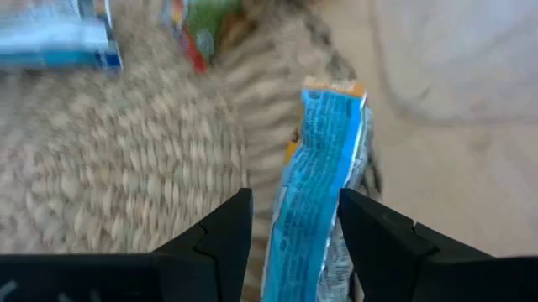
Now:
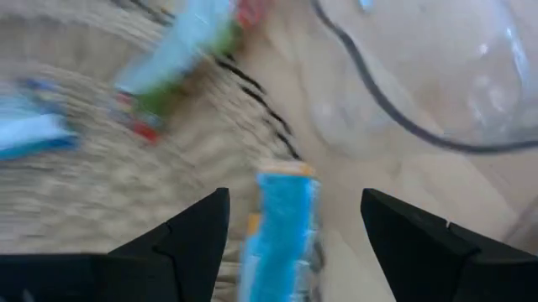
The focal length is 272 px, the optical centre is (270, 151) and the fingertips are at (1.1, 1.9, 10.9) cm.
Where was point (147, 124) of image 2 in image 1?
[197, 46]
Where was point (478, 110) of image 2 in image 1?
out of view
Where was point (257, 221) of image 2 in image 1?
[295, 148]
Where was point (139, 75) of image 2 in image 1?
out of view
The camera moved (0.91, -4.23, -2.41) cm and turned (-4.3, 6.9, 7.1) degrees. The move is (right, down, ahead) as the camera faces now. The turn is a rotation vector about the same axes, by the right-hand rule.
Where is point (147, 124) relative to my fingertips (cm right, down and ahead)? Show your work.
In image 1: (197, 46)
Lens distortion: small
With the camera's turn undone = (197, 46) rotated by (4.3, -6.9, -7.1) degrees = (143, 29)
Parallax in y = 29 - 124 = -95 px
Pixels from centre = 29 - 151 = -122 px
Depth = (focal length * move down - pixels from centre * move ahead) / parallax = (272 * (-4.23) - (-122) * (-2.41)) / (-95) = (-1150.56 - 294.02) / (-95) = -1444.58 / (-95) = 15.2 cm
Right of the camera = (x - centre x) * depth / focal length = (147 - 270) * 15.2 / 272 = -6.9 cm
Down from the camera = (y - centre y) * depth / focal length = (124 - 151) * 15.2 / 272 = -1.5 cm
Offset = (right, down, depth) - fingertips = (-6.9, -1.5, 15.2) - (1.1, 1.9, 10.9) = (-8.0, -3.4, 4.3) cm
Between the fingers? no
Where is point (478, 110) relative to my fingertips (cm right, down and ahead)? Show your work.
In image 1: out of view, so can't triangulate
Depth by eye ≈ 17.5 cm
Right of the camera ≈ 13.6 cm
Down from the camera ≈ -2.7 cm
Offset = (right, down, depth) - fingertips = (13.6, -2.7, 17.5) - (1.1, 1.9, 10.9) = (12.5, -4.6, 6.6) cm
Between the fingers? no
